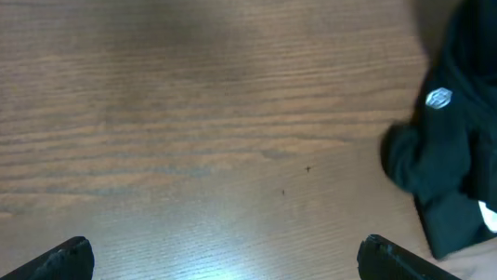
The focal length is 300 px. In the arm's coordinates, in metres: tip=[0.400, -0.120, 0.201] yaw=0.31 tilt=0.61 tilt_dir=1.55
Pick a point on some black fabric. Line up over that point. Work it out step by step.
Black fabric: at (452, 157)
Where the gripper would land: (178, 201)
Gap right in the image ≈ 0.305 m
Gap up in the image ≈ 0.048 m
Image right, in the arm's axes = (cos(yaw), sin(yaw)) = (cos(0.31), sin(0.31)) = (0.952, 0.305)
Image up, in the arm's axes = (-sin(yaw), cos(yaw)) = (-0.305, 0.952)
Move = gap right × image right + gap up × image up = 0.305 × (0.952, 0.305) + 0.048 × (-0.305, 0.952) = (0.276, 0.139) m
Goal = tip + move = (0.400, -0.120) + (0.276, 0.139) = (0.676, 0.019) m
Distance to move = √(0.276² + 0.139²) = 0.309 m
Lined up before moving (within 0.02 m)? 0.309 ≥ 0.02, so no
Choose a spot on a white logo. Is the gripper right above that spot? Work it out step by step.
White logo: at (438, 99)
Where the gripper would land: (178, 201)
Gap right in the image ≈ 0.298 m
Gap up in the image ≈ 0.118 m
Image right, in the arm's axes = (cos(yaw), sin(yaw)) = (cos(0.31), sin(0.31)) = (0.952, 0.305)
Image up, in the arm's axes = (-sin(yaw), cos(yaw)) = (-0.305, 0.952)
Move = gap right × image right + gap up × image up = 0.298 × (0.952, 0.305) + 0.118 × (-0.305, 0.952) = (0.248, 0.203) m
Goal = tip + move = (0.400, -0.120) + (0.248, 0.203) = (0.648, 0.083) m
Distance to move = √(0.248² + 0.203²) = 0.320 m
Lined up (within 0.02 m)? 0.320 ≥ 0.02, so no
